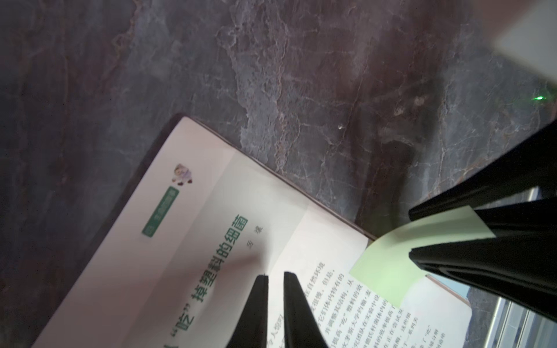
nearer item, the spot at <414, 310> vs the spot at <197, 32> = The spot at <197, 32>.
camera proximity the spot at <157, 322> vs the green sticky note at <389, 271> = The spot at <157, 322>.
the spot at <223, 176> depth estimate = 4.3 inches.
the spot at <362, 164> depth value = 5.2 inches.
